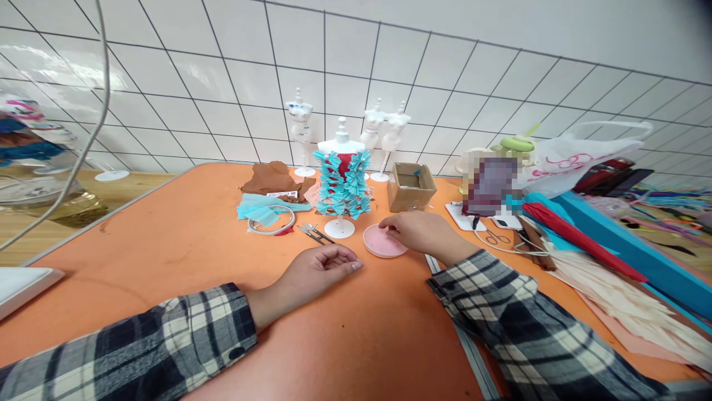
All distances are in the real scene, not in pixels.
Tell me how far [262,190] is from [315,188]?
0.227 metres

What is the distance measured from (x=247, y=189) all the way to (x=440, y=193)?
1.734ft

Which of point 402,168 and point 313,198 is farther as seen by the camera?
point 402,168

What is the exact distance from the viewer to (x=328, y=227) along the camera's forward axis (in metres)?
0.366

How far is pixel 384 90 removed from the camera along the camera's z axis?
0.402 metres

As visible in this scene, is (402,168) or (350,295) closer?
(350,295)

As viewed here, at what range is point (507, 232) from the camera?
418mm

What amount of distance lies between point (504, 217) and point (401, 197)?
0.288 meters

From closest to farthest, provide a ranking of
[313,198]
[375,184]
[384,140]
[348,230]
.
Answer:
[313,198] < [348,230] < [384,140] < [375,184]

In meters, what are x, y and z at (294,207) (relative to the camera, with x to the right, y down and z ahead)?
(-0.150, 0.012, 0.383)

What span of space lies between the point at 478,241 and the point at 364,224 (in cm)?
26.3

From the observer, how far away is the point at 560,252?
34.9 cm

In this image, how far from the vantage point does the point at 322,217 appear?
0.391 metres

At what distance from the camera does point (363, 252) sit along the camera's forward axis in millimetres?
325

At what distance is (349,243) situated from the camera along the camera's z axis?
1.116 ft

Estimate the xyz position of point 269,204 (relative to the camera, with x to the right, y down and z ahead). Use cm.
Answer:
(-19.9, 0.3, 37.4)

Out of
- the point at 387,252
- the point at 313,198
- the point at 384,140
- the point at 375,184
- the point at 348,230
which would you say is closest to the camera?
the point at 313,198

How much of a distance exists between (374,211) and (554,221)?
38.2cm

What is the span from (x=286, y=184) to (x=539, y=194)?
0.661 m

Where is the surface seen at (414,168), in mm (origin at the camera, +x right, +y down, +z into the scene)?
(141, -123, 468)

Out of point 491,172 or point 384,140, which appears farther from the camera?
point 384,140

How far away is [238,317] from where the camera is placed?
17.8cm

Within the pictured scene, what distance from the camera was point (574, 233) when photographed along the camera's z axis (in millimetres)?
338
